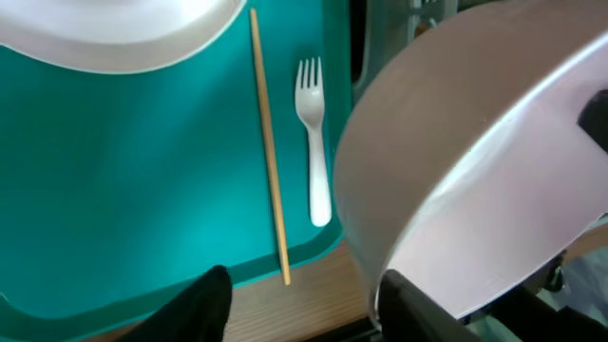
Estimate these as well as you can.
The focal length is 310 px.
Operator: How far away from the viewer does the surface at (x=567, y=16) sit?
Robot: 64 millimeters
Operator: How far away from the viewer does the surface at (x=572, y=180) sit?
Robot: 138 millimeters
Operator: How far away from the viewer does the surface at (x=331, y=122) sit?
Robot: 268 millimeters
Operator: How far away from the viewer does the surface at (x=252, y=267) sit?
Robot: 299 millimeters
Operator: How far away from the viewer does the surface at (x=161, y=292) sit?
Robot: 276 millimeters
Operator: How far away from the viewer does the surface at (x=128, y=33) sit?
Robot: 191 millimeters
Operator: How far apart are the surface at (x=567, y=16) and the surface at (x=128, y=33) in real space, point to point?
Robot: 215 millimeters
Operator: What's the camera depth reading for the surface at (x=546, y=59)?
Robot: 60 millimeters
